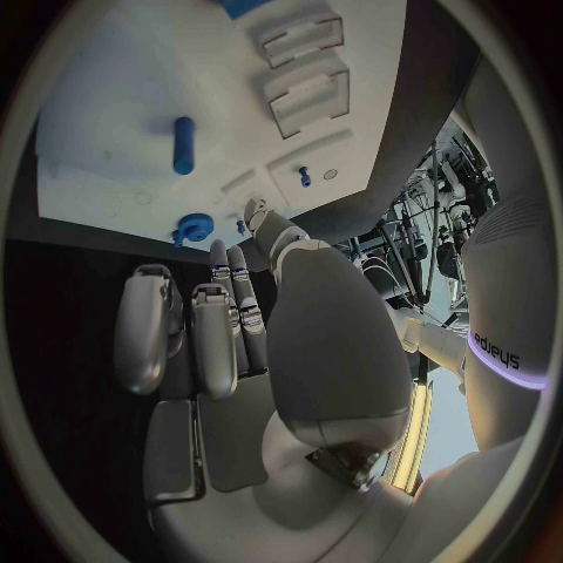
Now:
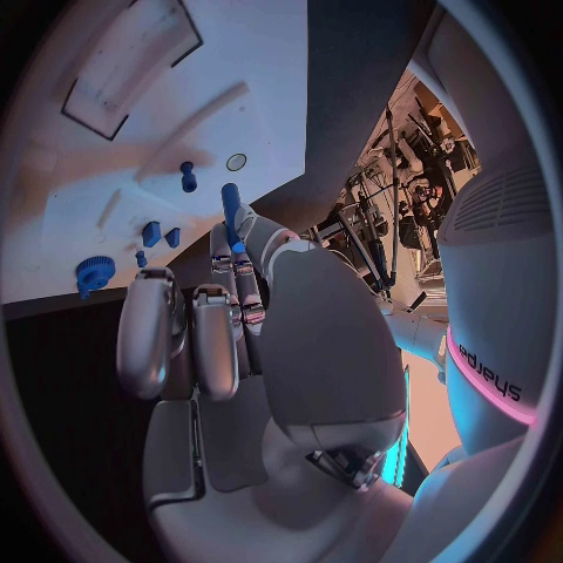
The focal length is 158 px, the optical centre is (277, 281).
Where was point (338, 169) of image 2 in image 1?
[389, 189]
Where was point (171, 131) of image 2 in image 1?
[304, 146]
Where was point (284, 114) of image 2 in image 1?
[364, 150]
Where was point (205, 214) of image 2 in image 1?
[295, 205]
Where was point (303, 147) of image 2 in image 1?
[369, 171]
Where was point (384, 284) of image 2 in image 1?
[418, 300]
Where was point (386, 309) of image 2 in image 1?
[418, 319]
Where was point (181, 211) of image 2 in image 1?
[282, 199]
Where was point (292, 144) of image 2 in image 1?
[363, 169]
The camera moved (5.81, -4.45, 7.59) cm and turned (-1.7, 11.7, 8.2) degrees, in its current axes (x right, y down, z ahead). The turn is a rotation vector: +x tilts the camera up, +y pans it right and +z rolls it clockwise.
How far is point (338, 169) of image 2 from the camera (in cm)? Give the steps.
Match in image 1: (389, 189)
Lens distortion: too large to triangulate
Depth by eye: about 26.7 cm
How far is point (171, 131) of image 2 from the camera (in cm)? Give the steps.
Match in image 1: (304, 146)
Lens distortion: too large to triangulate
Depth by eye: about 8.0 cm
